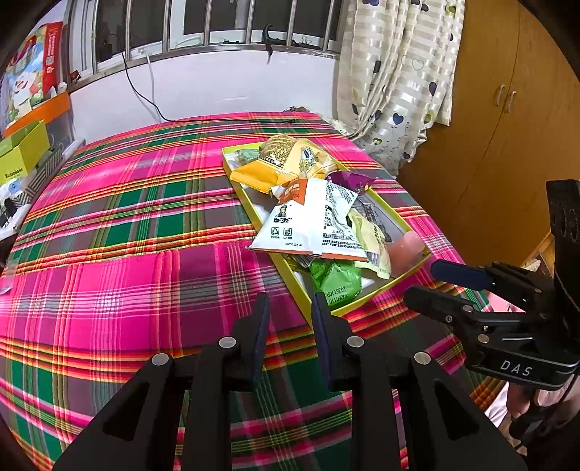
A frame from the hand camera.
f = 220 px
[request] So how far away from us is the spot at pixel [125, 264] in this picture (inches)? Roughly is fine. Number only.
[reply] 8
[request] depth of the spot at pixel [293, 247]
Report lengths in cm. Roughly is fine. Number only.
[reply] 16
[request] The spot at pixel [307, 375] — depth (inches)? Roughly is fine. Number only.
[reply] 6
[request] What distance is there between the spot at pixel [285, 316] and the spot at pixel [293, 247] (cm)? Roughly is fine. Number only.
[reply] 6
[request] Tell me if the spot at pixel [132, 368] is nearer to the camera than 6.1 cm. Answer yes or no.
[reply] No
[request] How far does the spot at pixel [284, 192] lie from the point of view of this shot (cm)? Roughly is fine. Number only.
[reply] 18
